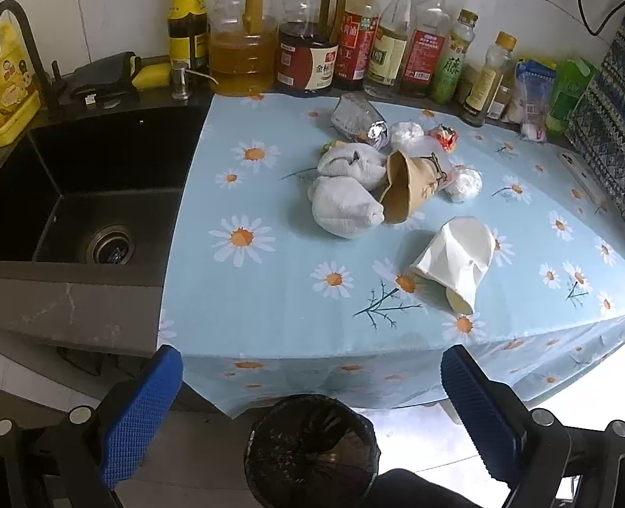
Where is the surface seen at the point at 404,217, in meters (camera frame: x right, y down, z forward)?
(0.099, -0.039, 0.337)

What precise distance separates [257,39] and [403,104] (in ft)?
0.929

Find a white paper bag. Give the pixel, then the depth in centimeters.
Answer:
(456, 255), 29.5 centimeters

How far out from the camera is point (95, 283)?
0.908 feet

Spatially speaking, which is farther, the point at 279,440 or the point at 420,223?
the point at 279,440

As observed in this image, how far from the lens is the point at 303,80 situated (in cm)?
46.9

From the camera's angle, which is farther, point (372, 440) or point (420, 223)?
point (372, 440)

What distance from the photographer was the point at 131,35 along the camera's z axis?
437 mm

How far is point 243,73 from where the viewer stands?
1.479 feet

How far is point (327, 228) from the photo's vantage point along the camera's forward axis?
0.313 metres

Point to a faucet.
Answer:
[37, 59]

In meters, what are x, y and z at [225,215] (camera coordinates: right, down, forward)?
(-0.095, -0.043, 0.341)

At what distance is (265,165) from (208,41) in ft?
0.825

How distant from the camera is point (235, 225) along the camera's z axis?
33.5 centimetres

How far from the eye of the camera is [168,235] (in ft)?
1.795

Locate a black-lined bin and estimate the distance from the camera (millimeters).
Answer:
[310, 457], 607 millimeters

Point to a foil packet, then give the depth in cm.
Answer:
(360, 125), 39.8 cm

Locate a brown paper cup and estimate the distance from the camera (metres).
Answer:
[409, 187], 0.318 metres

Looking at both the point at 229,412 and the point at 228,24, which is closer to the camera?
the point at 228,24

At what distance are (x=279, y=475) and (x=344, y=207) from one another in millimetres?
561

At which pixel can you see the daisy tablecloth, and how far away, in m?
(292, 287), 0.303 m

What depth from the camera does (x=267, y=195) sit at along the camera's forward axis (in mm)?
364

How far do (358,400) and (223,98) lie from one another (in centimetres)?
58.1
